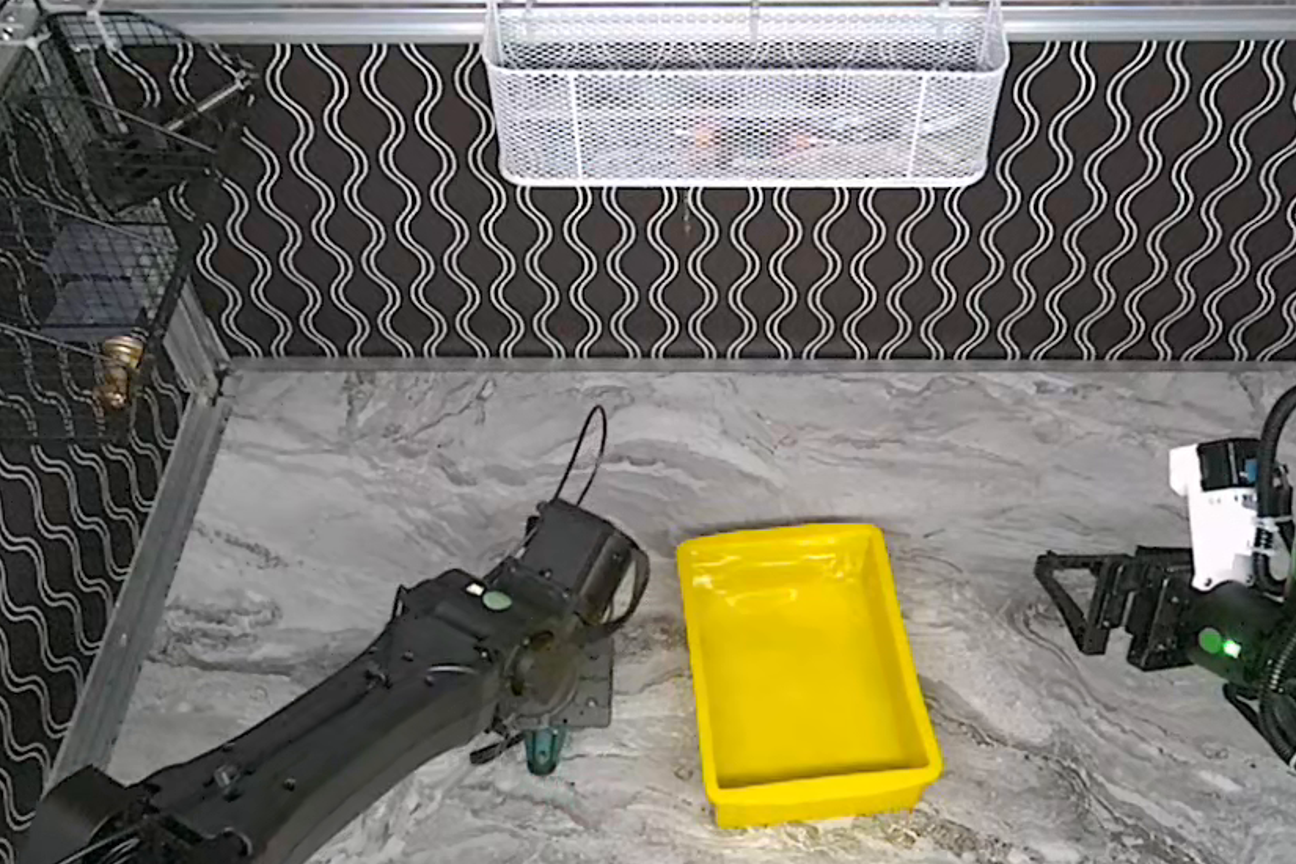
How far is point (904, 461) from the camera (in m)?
1.160
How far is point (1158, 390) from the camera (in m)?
1.213
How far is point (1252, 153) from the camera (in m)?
1.076
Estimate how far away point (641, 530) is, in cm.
109.5
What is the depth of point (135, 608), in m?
1.096
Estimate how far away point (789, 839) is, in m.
0.912
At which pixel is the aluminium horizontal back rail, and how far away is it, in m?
(65, 16), 0.926 m
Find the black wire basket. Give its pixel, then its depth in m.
(47, 259), 0.930 m
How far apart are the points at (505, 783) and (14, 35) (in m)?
0.698
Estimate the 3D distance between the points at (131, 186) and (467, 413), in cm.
37.2
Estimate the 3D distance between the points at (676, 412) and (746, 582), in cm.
22.1
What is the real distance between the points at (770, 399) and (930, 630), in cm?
31.3
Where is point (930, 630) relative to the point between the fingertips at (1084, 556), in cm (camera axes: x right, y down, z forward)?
-6.5, 7.7, 21.7
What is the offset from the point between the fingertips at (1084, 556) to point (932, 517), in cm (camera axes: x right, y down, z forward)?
-4.9, -2.0, 29.5
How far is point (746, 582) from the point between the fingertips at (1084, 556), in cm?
34.1
